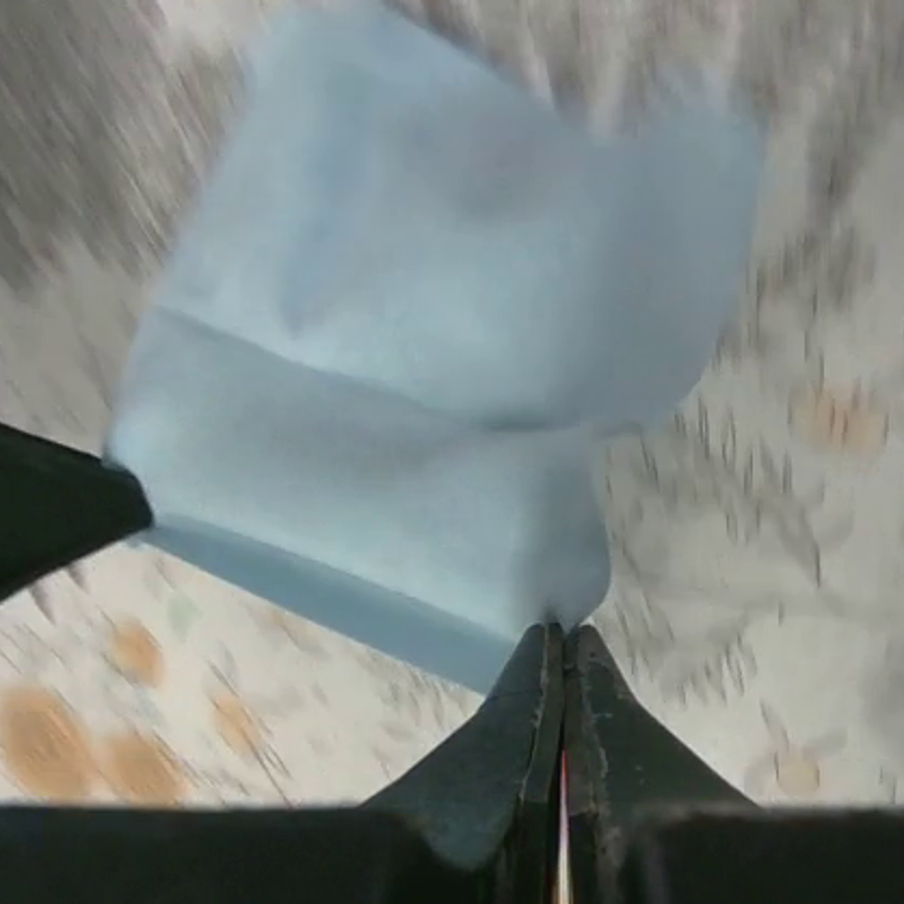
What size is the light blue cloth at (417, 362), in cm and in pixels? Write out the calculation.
True span: about 11.6 cm
Opposite edges: (316, 620), (524, 93)
Apparent span = sqrt((524 - 316)^2 + (620 - 93)^2) = 567 px
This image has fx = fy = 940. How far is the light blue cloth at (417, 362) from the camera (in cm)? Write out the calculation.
Depth = focal length * true span / apparent span = 940 * 11.6 / 567 = 19.2 cm
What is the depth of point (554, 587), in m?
0.179
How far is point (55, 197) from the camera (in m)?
0.236
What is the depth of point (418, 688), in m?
0.232
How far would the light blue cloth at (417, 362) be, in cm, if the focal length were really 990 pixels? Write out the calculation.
Depth = focal length * true span / apparent span = 990 * 11.6 / 567 = 20.3 cm
